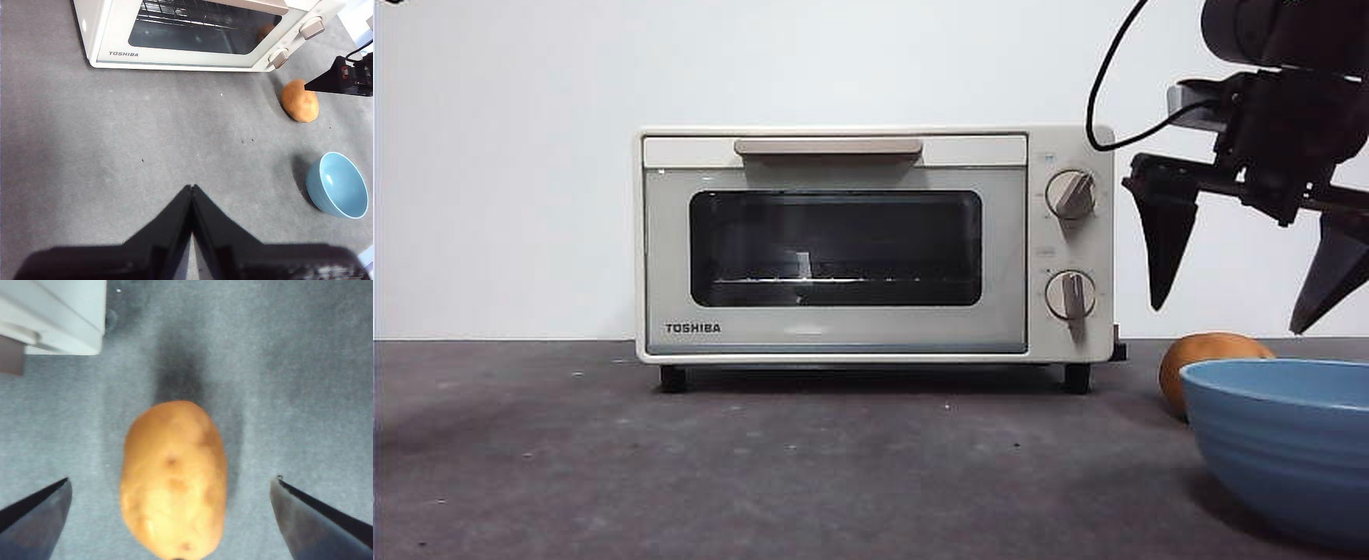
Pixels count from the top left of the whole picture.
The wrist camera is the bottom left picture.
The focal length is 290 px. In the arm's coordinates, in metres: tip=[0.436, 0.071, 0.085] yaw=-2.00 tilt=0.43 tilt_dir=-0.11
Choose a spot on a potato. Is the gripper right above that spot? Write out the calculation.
Potato: pixel (175, 478)
Spot straight below the gripper: (178, 481)
Offset right in the image ≈ 0.000 m
Offset up in the image ≈ 0.001 m
Image right, in the arm's axes = (cos(yaw), sin(yaw)) = (cos(-2.00), sin(-2.00)) = (-0.416, -0.909)
Image up, in the arm's axes = (-sin(yaw), cos(yaw)) = (0.909, -0.416)
Move = offset right * image right + offset up * image up = 0.000 * (-0.416, -0.909) + 0.001 * (0.909, -0.416) = (0.001, 0.000) m
Target = tip + move = (0.436, 0.071) + (0.001, 0.000) = (0.437, 0.071) m
Distance to move = sqrt(0.001^2 + 0.000^2) = 0.001 m
Lined up (within 0.02 m)? 0.001 < 0.02, so yes
